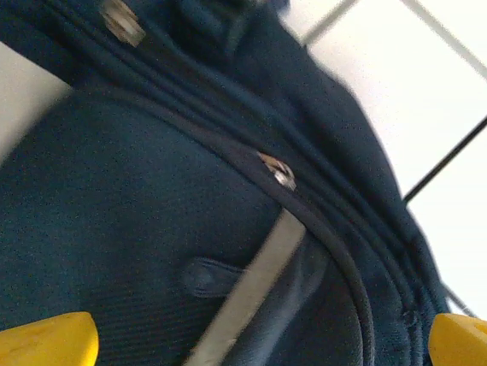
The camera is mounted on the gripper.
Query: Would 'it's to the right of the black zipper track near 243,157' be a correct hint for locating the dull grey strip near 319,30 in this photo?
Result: Yes
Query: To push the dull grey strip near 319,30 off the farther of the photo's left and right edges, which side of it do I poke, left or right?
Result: Right
